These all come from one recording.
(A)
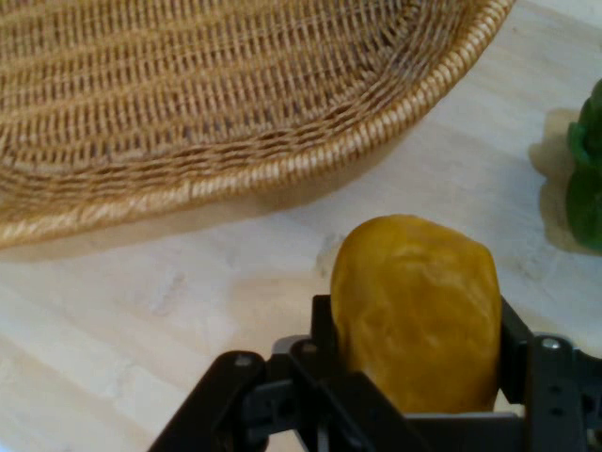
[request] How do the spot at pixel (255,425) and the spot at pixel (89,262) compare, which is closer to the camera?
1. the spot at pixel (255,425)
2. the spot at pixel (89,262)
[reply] 1
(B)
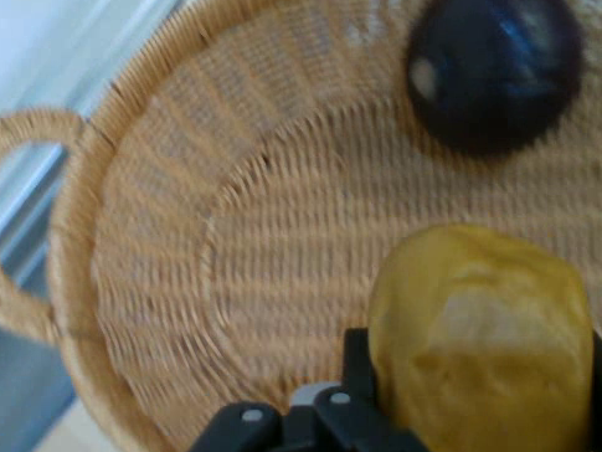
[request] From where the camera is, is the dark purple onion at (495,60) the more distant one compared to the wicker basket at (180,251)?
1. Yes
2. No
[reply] 2
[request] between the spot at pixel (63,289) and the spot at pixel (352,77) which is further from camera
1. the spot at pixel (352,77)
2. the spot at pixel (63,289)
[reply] 1
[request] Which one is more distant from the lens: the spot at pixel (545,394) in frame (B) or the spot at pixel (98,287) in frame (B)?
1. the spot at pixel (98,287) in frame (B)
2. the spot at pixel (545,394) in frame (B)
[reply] 1
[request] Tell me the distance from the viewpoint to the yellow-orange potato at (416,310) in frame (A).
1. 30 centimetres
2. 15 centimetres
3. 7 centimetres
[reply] 2
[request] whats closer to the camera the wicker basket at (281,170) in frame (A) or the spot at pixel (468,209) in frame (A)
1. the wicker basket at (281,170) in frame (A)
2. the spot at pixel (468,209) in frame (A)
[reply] 1
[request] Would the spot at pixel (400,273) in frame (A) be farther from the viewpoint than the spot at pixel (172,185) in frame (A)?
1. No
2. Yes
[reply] 1
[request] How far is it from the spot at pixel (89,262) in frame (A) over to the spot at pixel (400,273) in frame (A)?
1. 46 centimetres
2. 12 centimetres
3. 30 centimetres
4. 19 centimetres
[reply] 4
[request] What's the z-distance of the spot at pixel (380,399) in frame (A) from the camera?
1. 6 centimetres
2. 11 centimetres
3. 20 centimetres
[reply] 2
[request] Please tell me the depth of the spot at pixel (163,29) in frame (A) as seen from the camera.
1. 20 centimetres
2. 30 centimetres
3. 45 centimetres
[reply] 2
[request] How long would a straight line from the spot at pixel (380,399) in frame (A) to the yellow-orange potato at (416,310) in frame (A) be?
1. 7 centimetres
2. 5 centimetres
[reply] 2
